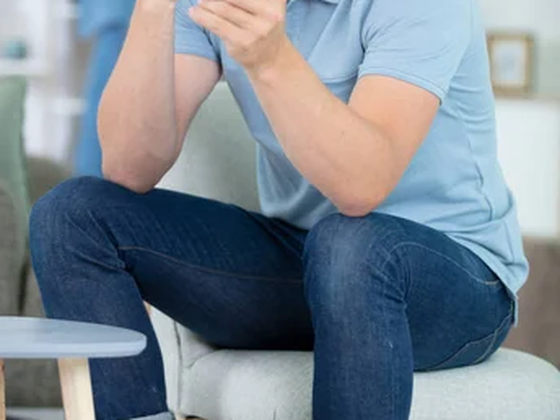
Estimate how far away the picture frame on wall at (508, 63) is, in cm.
889.2
